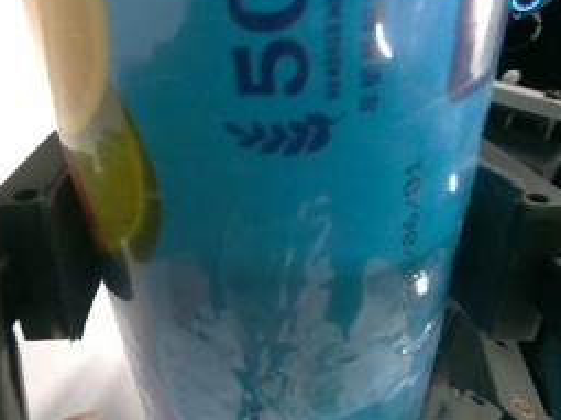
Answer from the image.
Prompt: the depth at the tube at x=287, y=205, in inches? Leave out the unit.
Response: 2.5

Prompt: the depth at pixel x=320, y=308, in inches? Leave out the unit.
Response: 2.9

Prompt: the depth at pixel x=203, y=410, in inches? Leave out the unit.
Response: 3.5

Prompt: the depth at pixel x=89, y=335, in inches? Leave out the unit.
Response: 8.8

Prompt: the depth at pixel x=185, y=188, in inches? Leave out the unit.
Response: 2.5

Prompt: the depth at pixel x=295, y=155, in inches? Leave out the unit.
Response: 2.4

